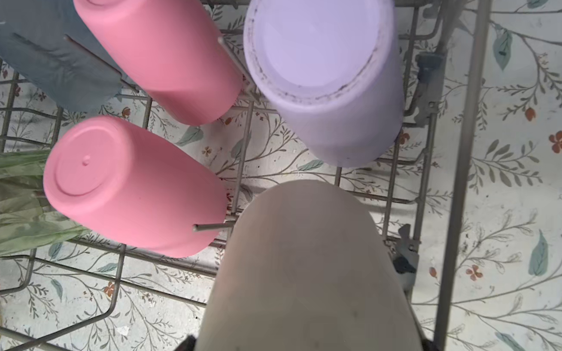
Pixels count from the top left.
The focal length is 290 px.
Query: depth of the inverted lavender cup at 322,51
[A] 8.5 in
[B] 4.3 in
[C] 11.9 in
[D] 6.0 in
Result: B
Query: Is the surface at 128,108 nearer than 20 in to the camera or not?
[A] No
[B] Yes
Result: B
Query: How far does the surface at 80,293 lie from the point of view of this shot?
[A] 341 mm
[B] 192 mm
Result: A
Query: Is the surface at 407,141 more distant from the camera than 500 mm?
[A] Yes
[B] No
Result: B
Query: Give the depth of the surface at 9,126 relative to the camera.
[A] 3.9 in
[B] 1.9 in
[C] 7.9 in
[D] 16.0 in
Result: D
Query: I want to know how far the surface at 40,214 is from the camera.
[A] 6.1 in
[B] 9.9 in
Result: B
